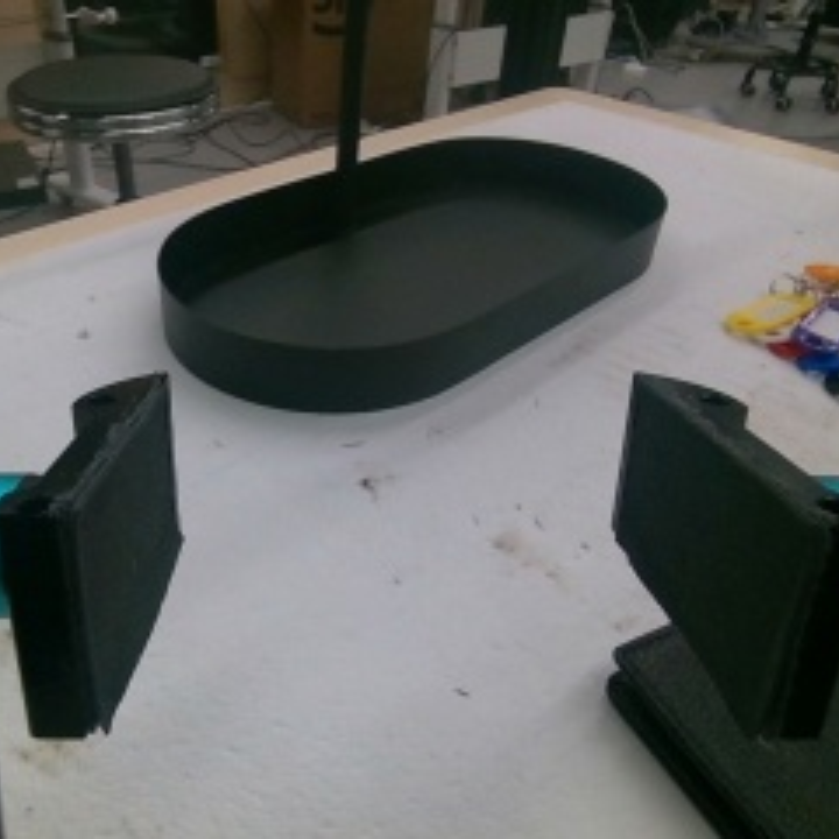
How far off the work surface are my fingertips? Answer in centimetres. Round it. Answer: 10 cm
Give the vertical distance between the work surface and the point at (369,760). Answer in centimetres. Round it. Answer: 0 cm
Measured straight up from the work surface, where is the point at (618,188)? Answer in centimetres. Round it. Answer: 2 cm
